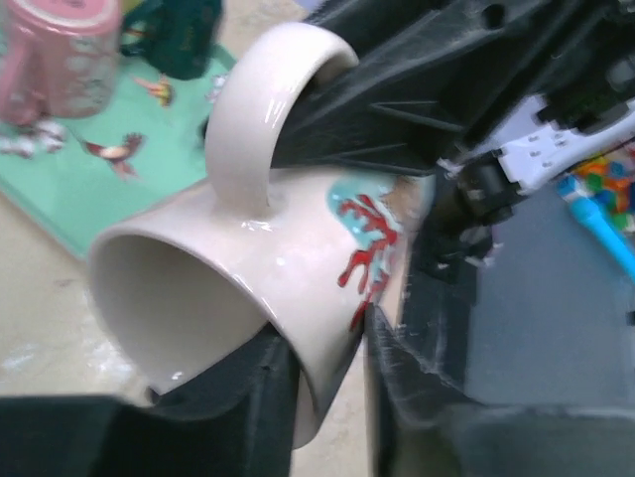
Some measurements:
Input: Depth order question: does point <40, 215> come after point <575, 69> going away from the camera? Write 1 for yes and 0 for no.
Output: 1
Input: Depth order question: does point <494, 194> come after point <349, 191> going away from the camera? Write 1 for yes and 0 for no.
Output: 1
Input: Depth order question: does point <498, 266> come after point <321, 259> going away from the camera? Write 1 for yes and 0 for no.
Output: 1
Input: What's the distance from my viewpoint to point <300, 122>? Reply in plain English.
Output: Point <300, 122> lies at roughly 12.2 centimetres from the camera.
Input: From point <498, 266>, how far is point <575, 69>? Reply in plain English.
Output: From point <498, 266> to point <575, 69> it is 47.1 centimetres.
